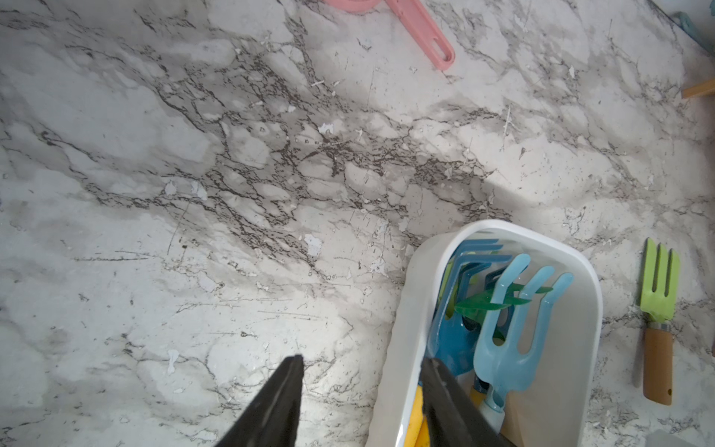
Along the approach vector, what's the offset from the TCP to the light blue hand rake at (x=507, y=348)? -> 0.066 metres.
Test item: indicate whether the light blue hand rake at (x=507, y=348) is located left or right of the gripper. -> Pretty sure it's right.
